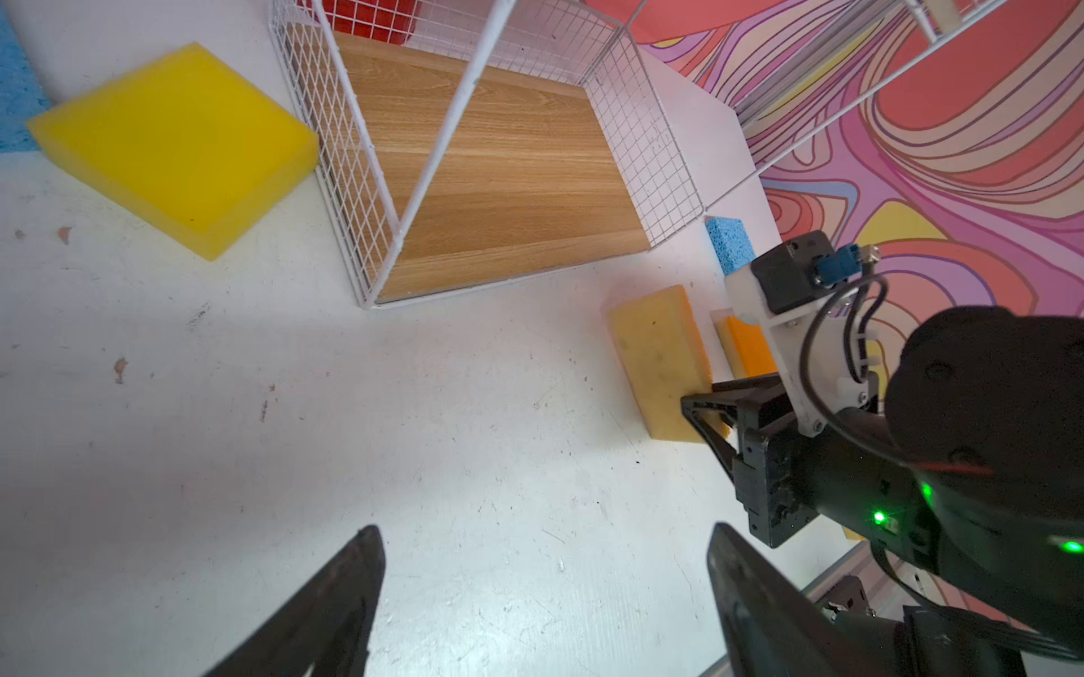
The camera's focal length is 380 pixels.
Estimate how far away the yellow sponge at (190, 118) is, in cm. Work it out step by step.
True span ≈ 8.6 cm
Edges: (124, 206), (229, 68)
Span in pixels = sqrt((229 - 124)^2 + (206 - 68)^2) = 173 px
Distance = focal length * true span / span in pixels = 380 * 8.6 / 173 = 18.9 cm
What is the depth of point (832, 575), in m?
0.435
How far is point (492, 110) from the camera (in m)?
0.333
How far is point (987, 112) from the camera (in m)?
0.514
